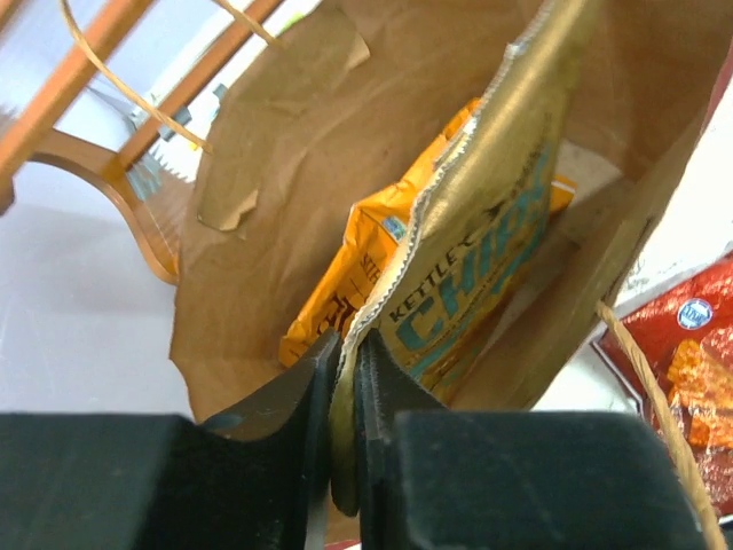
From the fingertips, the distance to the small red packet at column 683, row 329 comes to 33 centimeters.
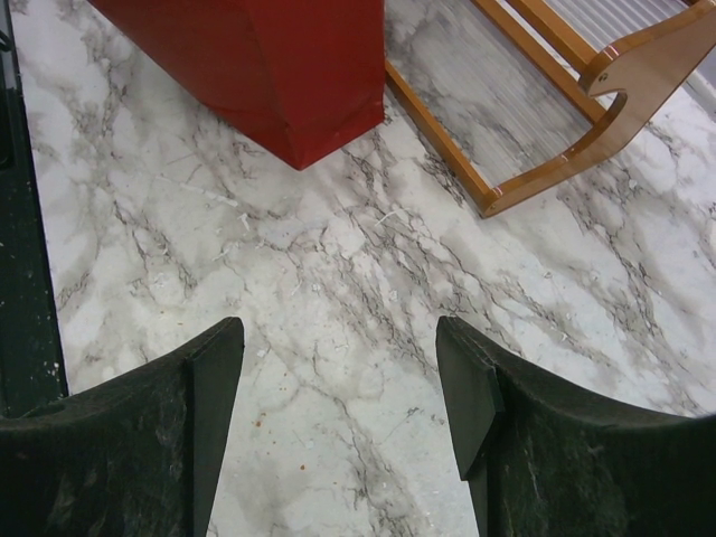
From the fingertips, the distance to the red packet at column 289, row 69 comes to 27 centimeters.
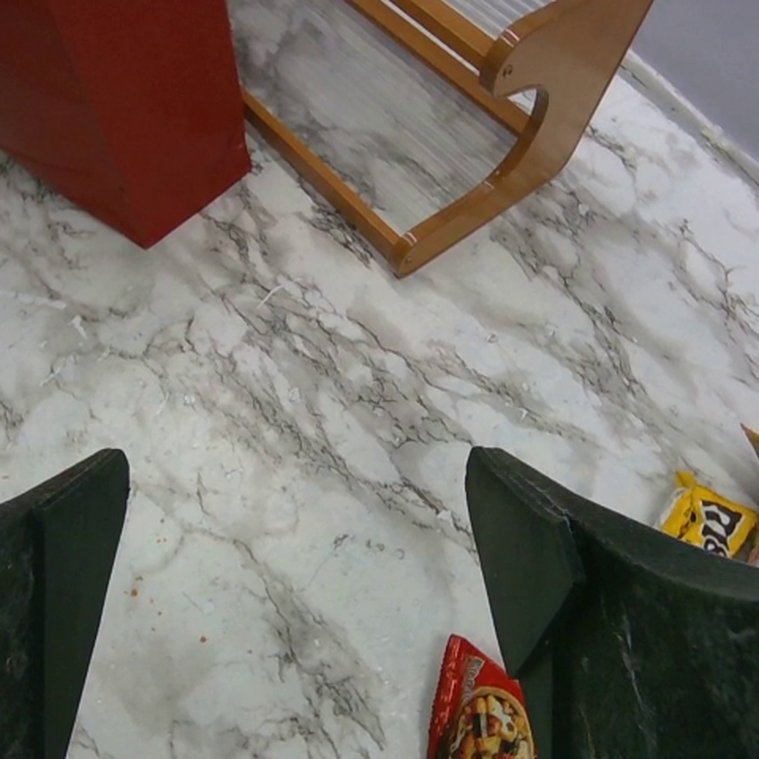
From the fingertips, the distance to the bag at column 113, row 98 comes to 30 centimeters.
